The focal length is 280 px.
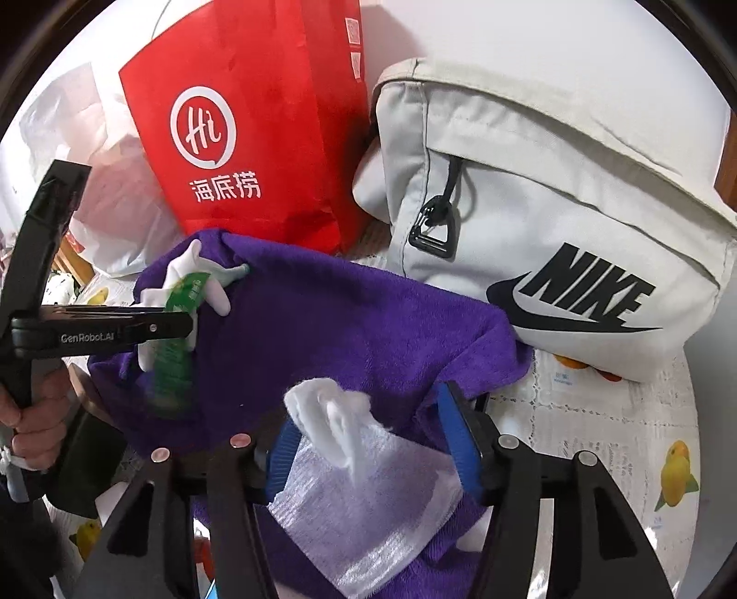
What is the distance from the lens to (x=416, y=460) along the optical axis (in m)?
0.14

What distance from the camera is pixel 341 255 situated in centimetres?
27.1

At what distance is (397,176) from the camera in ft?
0.60

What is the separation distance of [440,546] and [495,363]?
111 millimetres

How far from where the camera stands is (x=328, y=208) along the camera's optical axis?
8.87 inches

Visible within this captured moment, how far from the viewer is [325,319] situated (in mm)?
227

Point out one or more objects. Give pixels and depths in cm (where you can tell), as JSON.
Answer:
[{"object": "purple towel", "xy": [332, 322], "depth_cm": 22.4}, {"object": "white mesh pouch", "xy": [364, 501]}]

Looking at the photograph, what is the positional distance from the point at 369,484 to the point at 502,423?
9.8cm

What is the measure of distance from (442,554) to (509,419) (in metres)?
0.10

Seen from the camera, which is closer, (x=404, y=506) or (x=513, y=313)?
(x=404, y=506)

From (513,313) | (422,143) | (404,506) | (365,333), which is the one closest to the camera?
(404,506)

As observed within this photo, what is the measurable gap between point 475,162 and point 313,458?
0.20 metres

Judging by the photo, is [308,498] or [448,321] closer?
[308,498]

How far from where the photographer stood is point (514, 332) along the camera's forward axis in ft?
0.61

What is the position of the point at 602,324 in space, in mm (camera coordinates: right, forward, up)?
(153, 145, -7)

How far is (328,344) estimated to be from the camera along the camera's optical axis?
212 millimetres

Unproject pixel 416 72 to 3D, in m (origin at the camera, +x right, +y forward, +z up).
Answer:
(0.024, 0.118, 0.138)

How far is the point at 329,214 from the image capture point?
23.0 centimetres
